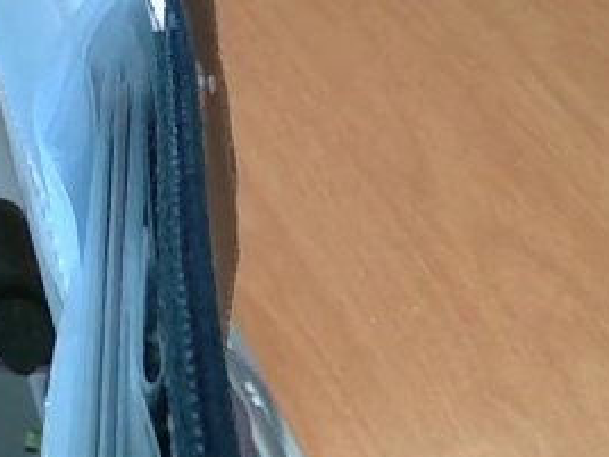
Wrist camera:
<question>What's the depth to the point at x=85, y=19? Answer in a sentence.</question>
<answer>In this image, the depth of the point at x=85, y=19 is roughly 0.097m.</answer>
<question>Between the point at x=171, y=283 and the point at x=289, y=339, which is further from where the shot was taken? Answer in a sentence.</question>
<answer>Of the pair the point at x=289, y=339 and the point at x=171, y=283, the one farther out is the point at x=289, y=339.</answer>
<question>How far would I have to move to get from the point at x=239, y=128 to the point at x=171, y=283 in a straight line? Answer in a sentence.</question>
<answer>A string stretched from the point at x=239, y=128 to the point at x=171, y=283 would measure 0.504m.</answer>
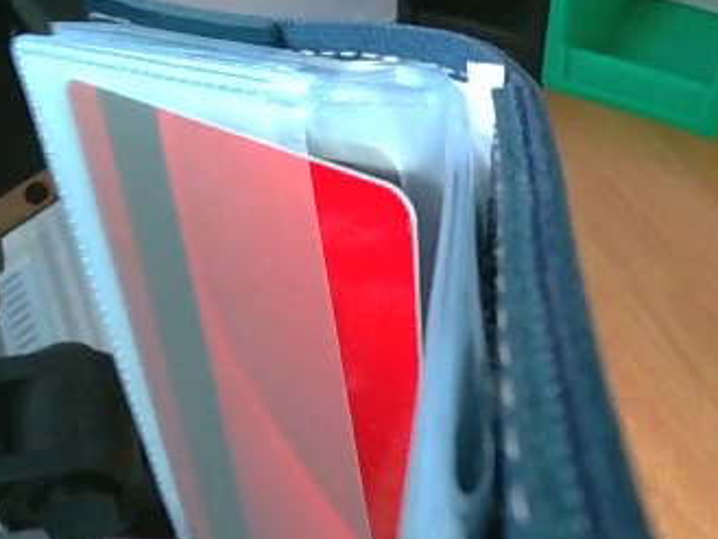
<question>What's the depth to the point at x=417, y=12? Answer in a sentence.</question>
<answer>In this image, the depth of the point at x=417, y=12 is roughly 0.587m.</answer>
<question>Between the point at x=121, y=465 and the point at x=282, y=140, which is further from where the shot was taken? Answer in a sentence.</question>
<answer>Of the pair the point at x=282, y=140 and the point at x=121, y=465, the one farther out is the point at x=121, y=465.</answer>
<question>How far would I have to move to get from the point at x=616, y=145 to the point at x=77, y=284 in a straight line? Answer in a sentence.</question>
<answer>A string stretched from the point at x=616, y=145 to the point at x=77, y=284 would measure 0.401m.</answer>
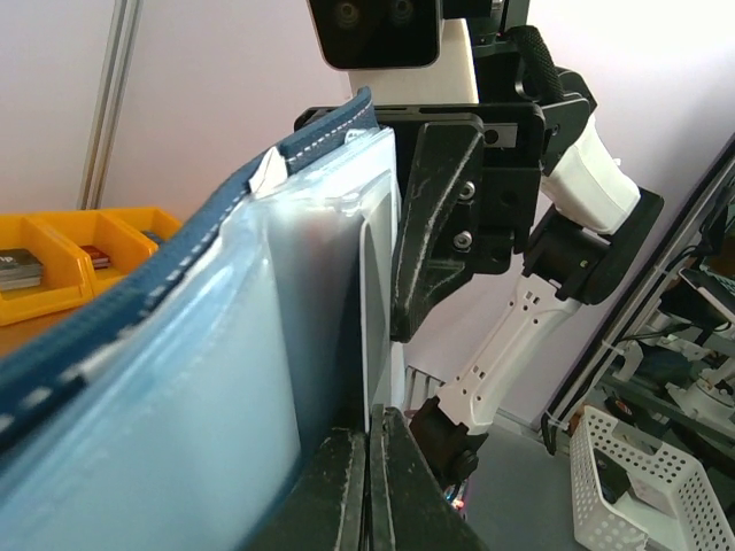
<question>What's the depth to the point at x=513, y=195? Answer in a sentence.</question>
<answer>In this image, the depth of the point at x=513, y=195 is roughly 0.183m.</answer>
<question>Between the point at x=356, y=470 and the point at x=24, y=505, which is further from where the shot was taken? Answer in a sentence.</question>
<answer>Of the pair the point at x=24, y=505 and the point at x=356, y=470, the one farther out is the point at x=356, y=470.</answer>
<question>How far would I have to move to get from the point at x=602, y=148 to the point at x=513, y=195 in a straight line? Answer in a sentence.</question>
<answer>A string stretched from the point at x=602, y=148 to the point at x=513, y=195 would measure 0.226m.</answer>
